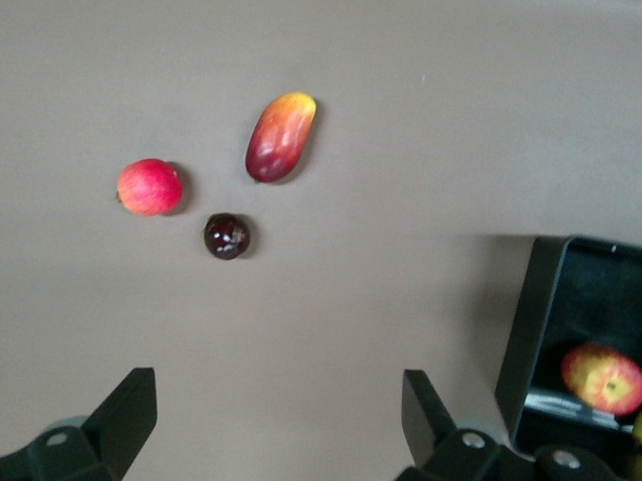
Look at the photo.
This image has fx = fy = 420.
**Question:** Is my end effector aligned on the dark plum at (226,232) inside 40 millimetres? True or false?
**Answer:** False

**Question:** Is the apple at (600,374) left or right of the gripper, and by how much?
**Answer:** 330 millimetres right, roughly.

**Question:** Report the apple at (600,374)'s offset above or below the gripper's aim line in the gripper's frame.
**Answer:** Move 116 millimetres down.

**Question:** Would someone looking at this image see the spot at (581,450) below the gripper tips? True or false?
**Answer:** True.

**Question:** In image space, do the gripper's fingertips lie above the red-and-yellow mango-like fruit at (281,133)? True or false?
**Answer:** False.

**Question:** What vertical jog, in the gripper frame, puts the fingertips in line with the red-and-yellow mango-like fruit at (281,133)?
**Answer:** Around 150 millimetres up, I think.

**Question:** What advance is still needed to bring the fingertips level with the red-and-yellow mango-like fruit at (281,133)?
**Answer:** Roughly 348 millimetres.

